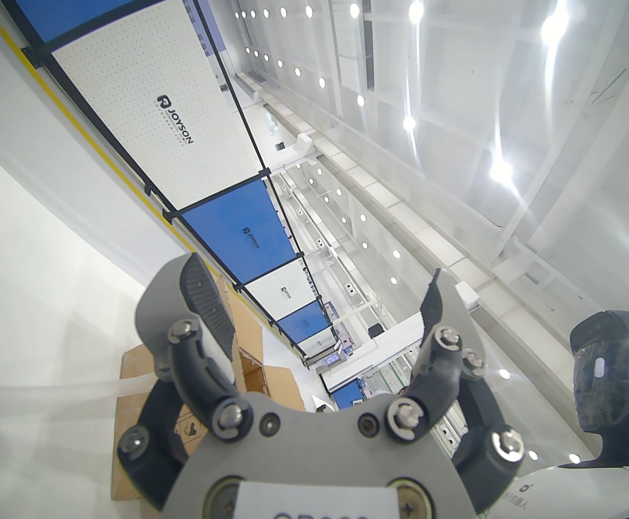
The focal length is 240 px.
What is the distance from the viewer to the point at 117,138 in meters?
1.800

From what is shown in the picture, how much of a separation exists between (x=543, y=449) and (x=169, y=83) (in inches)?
301.45

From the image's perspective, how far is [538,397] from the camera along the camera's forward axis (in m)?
4.280

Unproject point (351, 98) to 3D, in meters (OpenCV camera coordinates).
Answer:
(0.767, -4.012, 5.722)

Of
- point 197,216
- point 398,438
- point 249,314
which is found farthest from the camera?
point 197,216

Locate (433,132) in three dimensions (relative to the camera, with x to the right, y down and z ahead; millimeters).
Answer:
(2110, -2365, 4284)

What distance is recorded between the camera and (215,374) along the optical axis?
0.074 meters

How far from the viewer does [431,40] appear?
3.311 metres

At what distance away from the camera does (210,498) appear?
4.9 centimetres

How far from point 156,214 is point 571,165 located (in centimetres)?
474.1

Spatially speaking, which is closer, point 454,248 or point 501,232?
point 501,232

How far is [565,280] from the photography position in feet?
10.845

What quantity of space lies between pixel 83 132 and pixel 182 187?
2.574ft

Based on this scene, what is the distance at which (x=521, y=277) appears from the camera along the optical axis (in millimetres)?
4051

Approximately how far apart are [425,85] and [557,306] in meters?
4.340

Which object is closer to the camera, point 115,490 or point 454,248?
point 115,490

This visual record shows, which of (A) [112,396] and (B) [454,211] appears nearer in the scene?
(A) [112,396]

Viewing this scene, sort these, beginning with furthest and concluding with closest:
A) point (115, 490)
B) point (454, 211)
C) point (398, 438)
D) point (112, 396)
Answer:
1. point (454, 211)
2. point (112, 396)
3. point (115, 490)
4. point (398, 438)

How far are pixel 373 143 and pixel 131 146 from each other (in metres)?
5.286

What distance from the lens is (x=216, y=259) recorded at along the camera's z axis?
2.814m

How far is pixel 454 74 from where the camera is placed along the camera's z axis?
3331mm

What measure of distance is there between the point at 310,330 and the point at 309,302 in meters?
0.876

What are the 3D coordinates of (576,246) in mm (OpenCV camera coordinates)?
(3575, -172, 3012)
